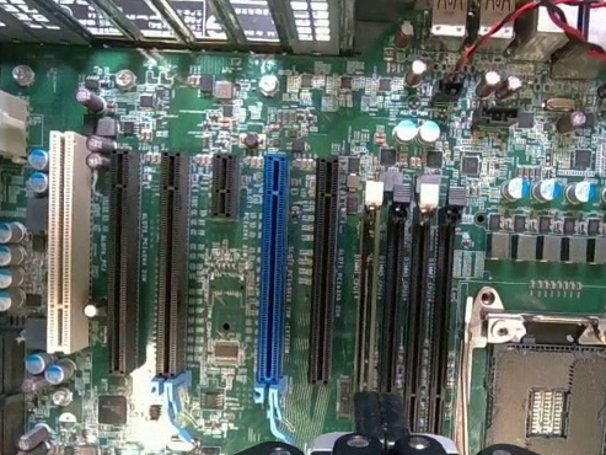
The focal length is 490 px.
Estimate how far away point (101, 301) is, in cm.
19.2
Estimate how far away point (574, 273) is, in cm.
19.8
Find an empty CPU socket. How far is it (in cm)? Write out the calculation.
Position in the image: (554, 400)
Opposite edges: (489, 401), (604, 411)
Span in pixels = sqrt((604 - 489)^2 + (411 - 401)^2) = 115 px
Real span ≈ 4.9 cm
Distance = focal length * real span / span in pixels = 490 * 4.9 / 115 = 20.9 cm
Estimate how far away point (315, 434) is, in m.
0.201
